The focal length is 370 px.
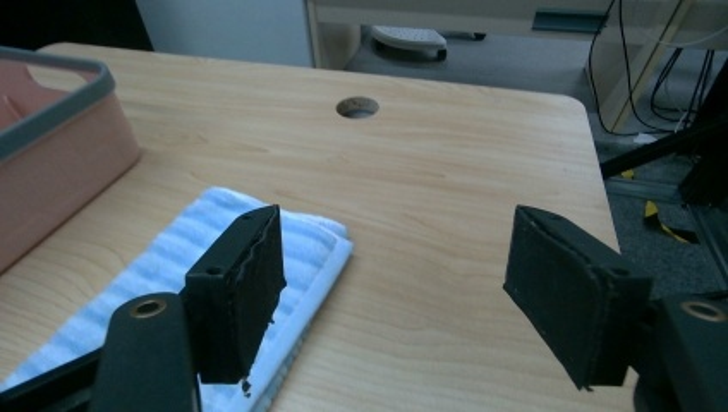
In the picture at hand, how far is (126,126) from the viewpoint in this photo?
34.6 centimetres

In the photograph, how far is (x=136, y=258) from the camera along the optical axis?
28.2 centimetres

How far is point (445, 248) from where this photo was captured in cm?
27.9

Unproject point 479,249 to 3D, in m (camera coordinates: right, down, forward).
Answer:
(0.087, 0.033, 0.277)

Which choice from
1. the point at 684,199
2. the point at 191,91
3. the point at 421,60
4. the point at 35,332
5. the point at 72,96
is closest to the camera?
the point at 35,332

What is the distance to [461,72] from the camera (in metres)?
1.73

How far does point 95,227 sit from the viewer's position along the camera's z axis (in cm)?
30.7

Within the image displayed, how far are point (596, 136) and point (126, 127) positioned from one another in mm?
1466

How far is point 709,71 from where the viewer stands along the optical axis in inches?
54.99

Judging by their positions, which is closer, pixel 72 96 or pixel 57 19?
pixel 72 96

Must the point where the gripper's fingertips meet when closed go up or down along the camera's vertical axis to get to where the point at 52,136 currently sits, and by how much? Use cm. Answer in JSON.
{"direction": "up", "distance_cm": 5.9}

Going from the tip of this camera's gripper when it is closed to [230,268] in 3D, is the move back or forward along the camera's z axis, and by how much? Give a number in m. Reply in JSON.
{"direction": "back", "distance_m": 0.044}

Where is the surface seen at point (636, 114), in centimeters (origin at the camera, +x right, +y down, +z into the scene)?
(95.9, -32.1, 130.1)

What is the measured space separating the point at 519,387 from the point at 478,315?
0.05m

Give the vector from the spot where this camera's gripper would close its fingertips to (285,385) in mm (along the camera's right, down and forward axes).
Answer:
(-53, 96, 100)

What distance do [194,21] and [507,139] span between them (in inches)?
60.14

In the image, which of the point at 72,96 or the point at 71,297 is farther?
the point at 72,96

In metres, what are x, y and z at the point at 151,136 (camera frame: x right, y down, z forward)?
(-0.229, -0.075, 0.402)

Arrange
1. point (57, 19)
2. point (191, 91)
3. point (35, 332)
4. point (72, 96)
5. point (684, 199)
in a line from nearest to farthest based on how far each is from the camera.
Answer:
point (35, 332), point (72, 96), point (191, 91), point (684, 199), point (57, 19)

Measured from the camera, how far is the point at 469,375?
0.699 ft

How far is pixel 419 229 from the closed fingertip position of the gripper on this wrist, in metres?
0.18

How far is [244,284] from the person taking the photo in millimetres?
72

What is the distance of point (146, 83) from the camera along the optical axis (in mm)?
494

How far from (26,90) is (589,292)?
0.52m

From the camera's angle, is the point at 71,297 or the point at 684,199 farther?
the point at 684,199

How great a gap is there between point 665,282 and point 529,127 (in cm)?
83.0

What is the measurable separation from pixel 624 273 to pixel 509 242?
0.23 m
